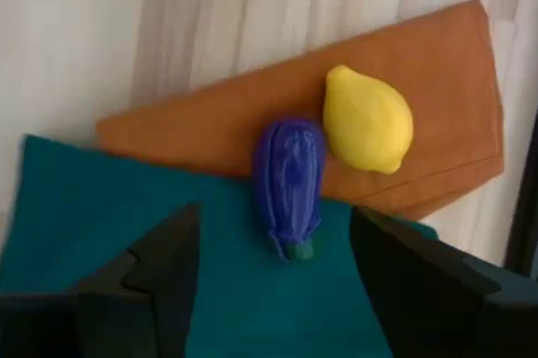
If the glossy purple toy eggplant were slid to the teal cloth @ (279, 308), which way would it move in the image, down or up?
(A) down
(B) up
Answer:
A
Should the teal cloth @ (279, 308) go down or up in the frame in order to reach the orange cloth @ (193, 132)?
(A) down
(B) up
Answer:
B
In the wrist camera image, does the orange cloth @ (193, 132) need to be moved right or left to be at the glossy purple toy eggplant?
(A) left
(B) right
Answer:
B
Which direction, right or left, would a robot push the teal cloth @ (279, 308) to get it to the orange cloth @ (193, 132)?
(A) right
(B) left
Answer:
B
